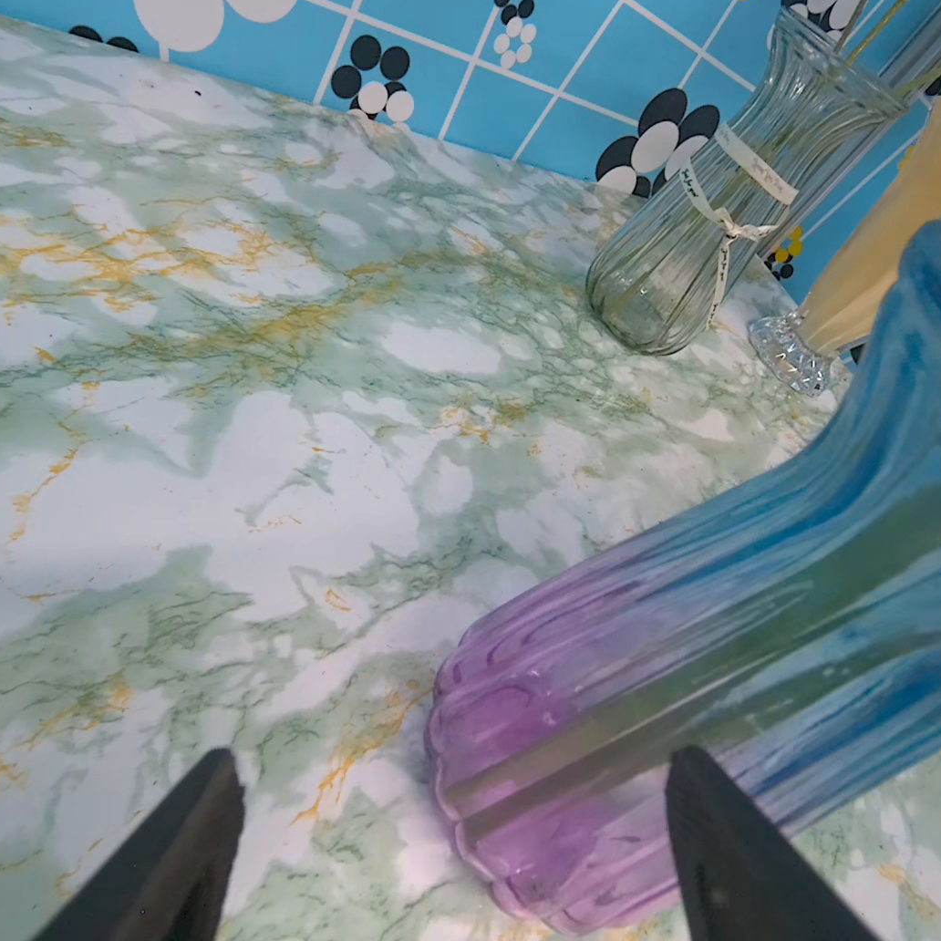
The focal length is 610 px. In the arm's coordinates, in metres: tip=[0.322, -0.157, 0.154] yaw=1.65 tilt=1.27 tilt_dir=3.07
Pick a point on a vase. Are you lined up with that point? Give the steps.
Vase: at (684, 248)
Where the gripper would land if it went straight down: (240, 915)
Gap right in the image ≈ 0.213 m
Gap up in the image ≈ 0.367 m
Image right, in the arm's axes = (cos(yaw), sin(yaw)) = (cos(1.65), sin(1.65)) = (-0.079, 0.997)
Image up, in the arm's axes = (-sin(yaw), cos(yaw)) = (-0.997, -0.079)
Move = gap right × image right + gap up × image up = 0.213 × (-0.079, 0.997) + 0.367 × (-0.997, -0.079) = (-0.383, 0.183) m
Target = tip + move = (0.322, -0.157) + (-0.383, 0.183) = (-0.061, 0.026) m
Length of the move = √((-0.383)² + 0.183²) = 0.424 m
Lined up (within 0.02 m)? 0.424 ≥ 0.02, so no
